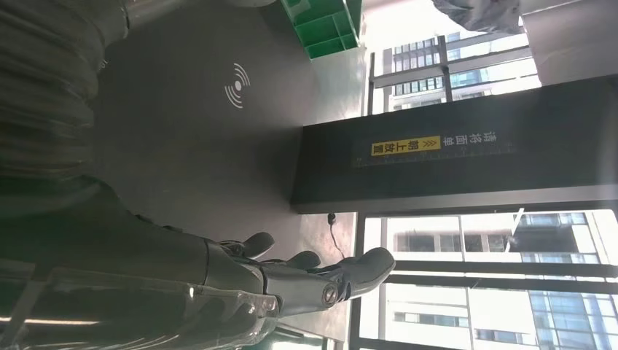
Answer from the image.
Can you tell me which is farther away, point 216,235 or point 148,208?
[A] point 148,208 [B] point 216,235
=> B
What's the spatial distance between point 148,208 and point 133,41?
[A] 77 mm [B] 133 mm
=> B
Range to point 133,41?
[A] 497 mm [B] 246 mm
=> B
